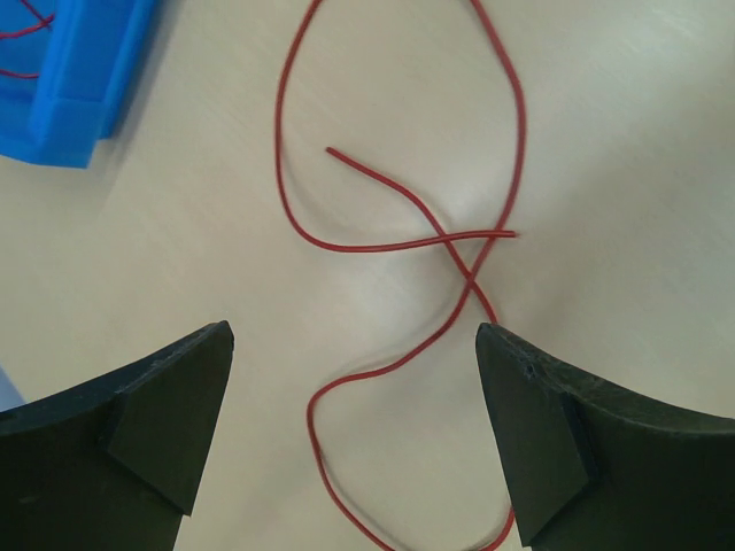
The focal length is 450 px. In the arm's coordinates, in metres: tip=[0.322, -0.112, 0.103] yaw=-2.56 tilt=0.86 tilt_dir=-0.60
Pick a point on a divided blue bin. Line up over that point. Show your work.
Divided blue bin: at (54, 115)
Where the gripper would land: (430, 294)
Gap right in the picture ≈ -0.192 m
Gap up in the picture ≈ 0.098 m
Picture right, in the arm's axes = (cos(yaw), sin(yaw)) = (cos(-2.56), sin(-2.56)) = (-0.836, -0.549)
Picture up, in the arm's axes = (-sin(yaw), cos(yaw)) = (0.549, -0.836)
Move = gap right × picture right + gap up × picture up = -0.192 × (-0.836, -0.549) + 0.098 × (0.549, -0.836) = (0.214, 0.023) m
Goal = tip + move = (0.322, -0.112) + (0.214, 0.023) = (0.536, -0.089) m
Length of the move = √(0.214² + 0.023²) = 0.215 m
Already lined up (within 0.02 m)? 0.215 ≥ 0.02, so no
